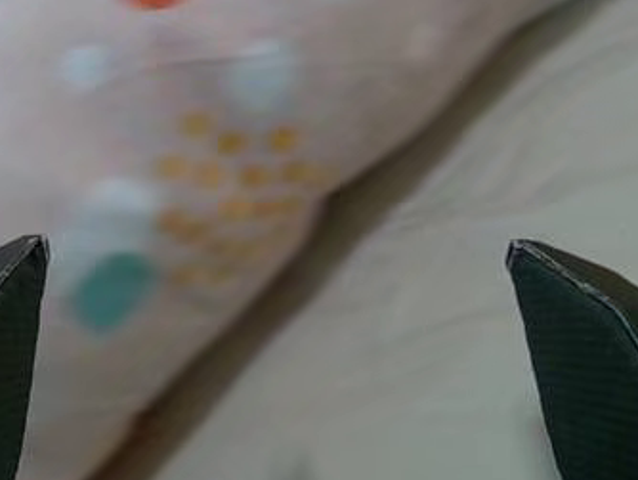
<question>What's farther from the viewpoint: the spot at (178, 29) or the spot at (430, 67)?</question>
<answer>the spot at (430, 67)</answer>
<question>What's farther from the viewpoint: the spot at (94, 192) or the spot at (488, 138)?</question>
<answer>the spot at (488, 138)</answer>
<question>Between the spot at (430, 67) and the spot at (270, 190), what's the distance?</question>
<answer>6.4cm</answer>
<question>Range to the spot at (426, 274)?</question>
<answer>22.8cm</answer>
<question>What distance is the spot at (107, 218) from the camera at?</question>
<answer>20.4cm</answer>
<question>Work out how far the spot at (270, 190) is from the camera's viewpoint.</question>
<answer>22.8cm</answer>
